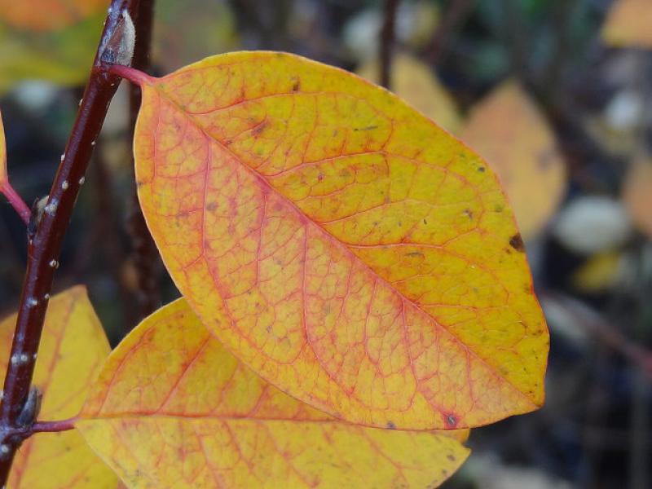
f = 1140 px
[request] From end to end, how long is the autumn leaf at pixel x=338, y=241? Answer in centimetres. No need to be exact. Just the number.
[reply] 7
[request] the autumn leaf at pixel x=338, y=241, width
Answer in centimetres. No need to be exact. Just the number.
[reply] 4
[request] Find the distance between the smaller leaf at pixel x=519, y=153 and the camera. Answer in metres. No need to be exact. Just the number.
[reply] 0.27
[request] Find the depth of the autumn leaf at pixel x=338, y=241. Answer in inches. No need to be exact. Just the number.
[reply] 6
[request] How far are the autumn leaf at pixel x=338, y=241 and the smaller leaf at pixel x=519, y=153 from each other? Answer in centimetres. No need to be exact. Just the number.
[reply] 12
